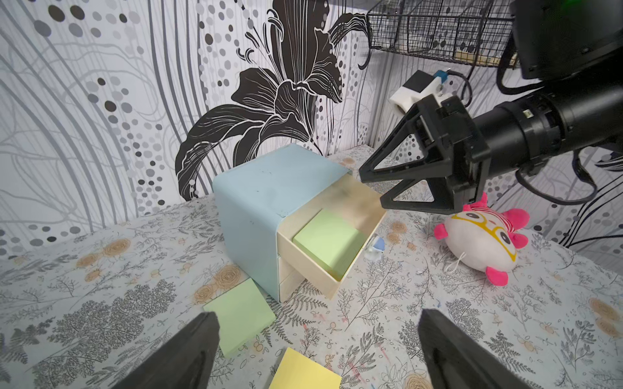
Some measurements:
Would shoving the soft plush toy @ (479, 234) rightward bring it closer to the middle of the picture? No
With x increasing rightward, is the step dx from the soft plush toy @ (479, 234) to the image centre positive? No
